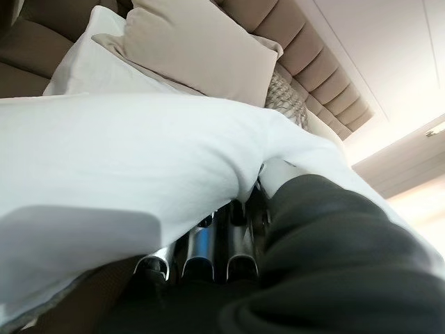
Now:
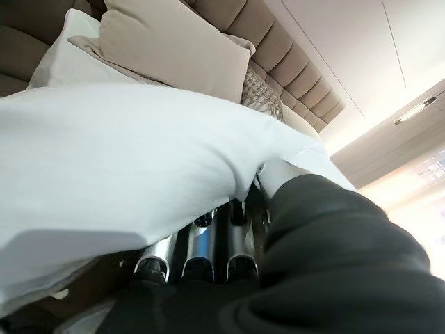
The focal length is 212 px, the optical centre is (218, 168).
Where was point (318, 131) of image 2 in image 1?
[343, 139]
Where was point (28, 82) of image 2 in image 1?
[50, 79]
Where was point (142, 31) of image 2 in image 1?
[167, 30]
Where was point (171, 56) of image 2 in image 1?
[195, 57]
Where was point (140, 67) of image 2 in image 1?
[163, 68]
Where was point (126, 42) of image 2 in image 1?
[150, 42]
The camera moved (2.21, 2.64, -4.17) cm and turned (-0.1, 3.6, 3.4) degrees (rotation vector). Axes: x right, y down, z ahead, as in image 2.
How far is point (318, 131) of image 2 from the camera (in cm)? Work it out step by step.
In image 1: (343, 139)
Lens distortion: small
With the camera's turn undone = (343, 139) rotated by (0.1, -3.6, -3.4) degrees = (324, 133)
Disparity in x = 324 - 318 = 6 px, too small to triangulate
Depth by eye ~ 177.8 cm
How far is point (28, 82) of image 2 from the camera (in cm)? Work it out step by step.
In image 1: (50, 79)
Lens distortion: small
With the camera's turn undone = (50, 79) rotated by (0.1, -3.6, -3.4) degrees = (22, 85)
Disparity in x = 22 - 28 = -6 px, too small to triangulate
Depth by eye ~ 58.2 cm
